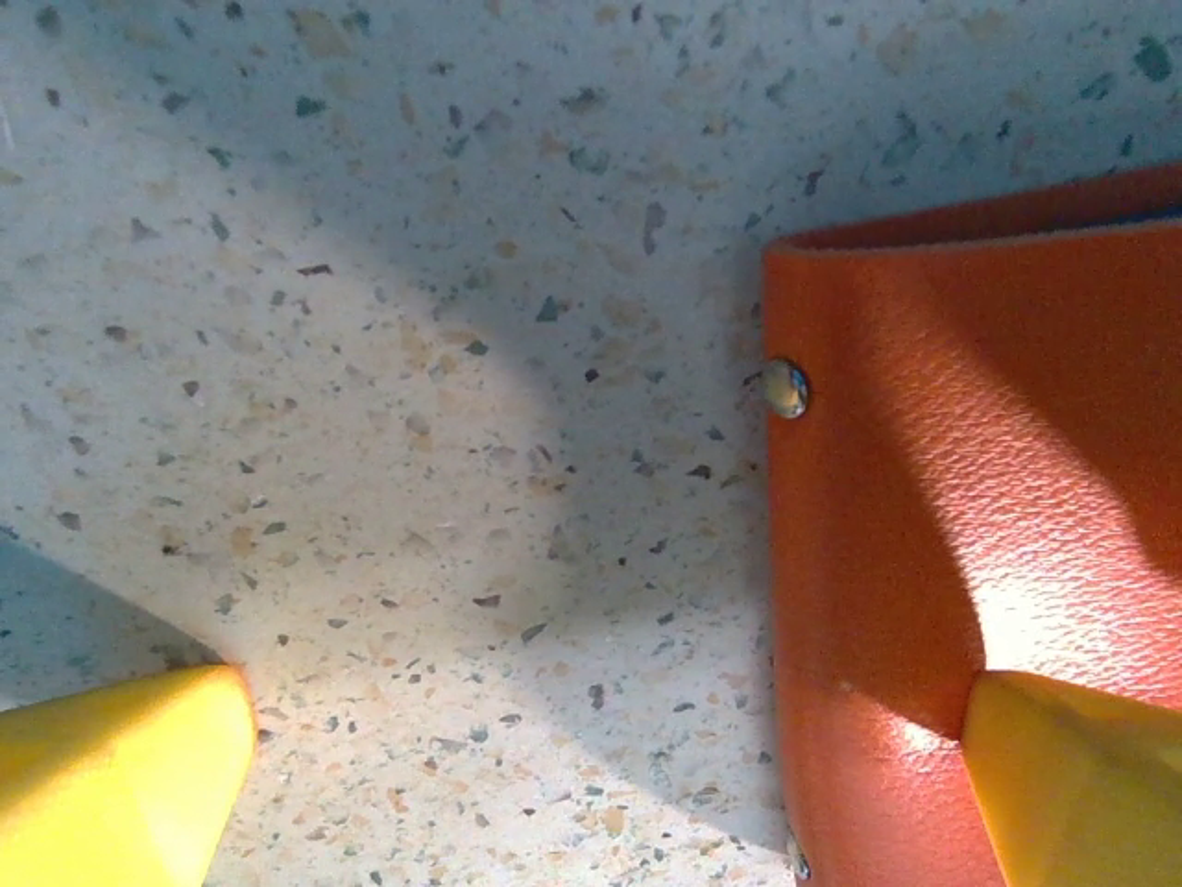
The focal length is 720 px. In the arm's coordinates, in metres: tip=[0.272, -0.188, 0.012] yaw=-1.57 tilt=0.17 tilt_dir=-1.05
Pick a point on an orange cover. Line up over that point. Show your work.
Orange cover: at (961, 464)
Spot straight below the gripper: (595, 680)
Gap right in the image ≈ 0.037 m
Gap up in the image ≈ 0.036 m
Image right, in the arm's axes = (cos(yaw), sin(yaw)) = (cos(-1.57), sin(-1.57)) = (0.001, -1.000)
Image up, in the arm's axes = (-sin(yaw), cos(yaw)) = (1.000, 0.001)
Move = gap right × image right + gap up × image up = 0.037 × (0.001, -1.000) + 0.036 × (1.000, 0.001) = (0.036, -0.037) m
Target = tip + move = (0.272, -0.188) + (0.036, -0.037) = (0.308, -0.225) m
Length of the move = √(0.036² + (-0.037)²) = 0.052 m
Lined up already (within 0.02 m)? 0.052 ≥ 0.02, so no
